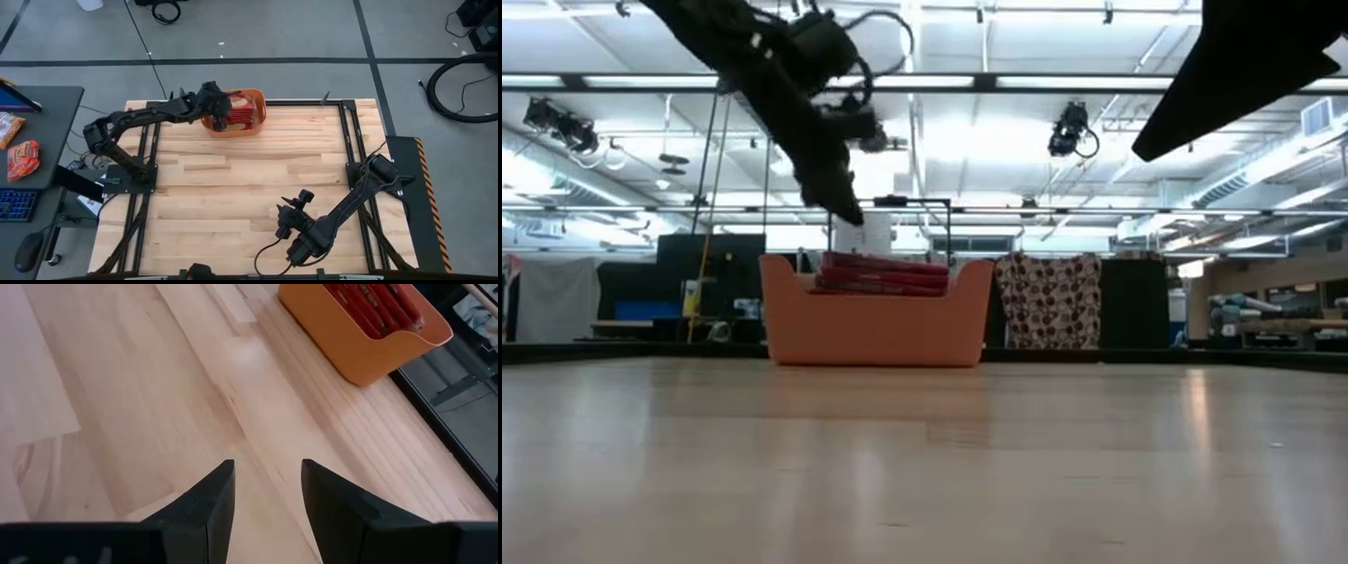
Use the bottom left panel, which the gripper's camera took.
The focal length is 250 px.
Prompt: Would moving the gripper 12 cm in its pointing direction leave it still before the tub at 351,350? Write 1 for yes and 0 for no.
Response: 1

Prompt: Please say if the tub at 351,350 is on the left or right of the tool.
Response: Right

